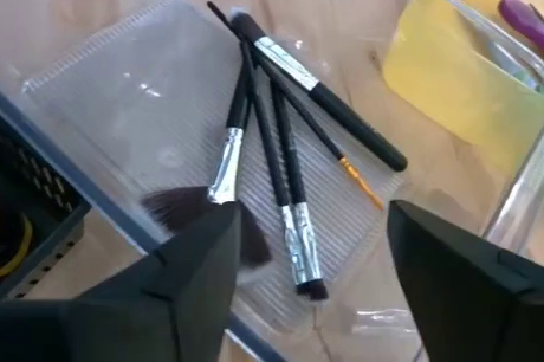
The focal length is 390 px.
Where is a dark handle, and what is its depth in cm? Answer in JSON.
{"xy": [324, 97], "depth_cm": 24.6}
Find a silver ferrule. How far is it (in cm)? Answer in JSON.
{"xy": [303, 221], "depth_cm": 21.7}
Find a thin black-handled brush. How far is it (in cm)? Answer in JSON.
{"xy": [313, 288], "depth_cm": 20.3}
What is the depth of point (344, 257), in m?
0.213
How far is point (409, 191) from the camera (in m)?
0.238
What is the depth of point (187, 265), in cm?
6.9
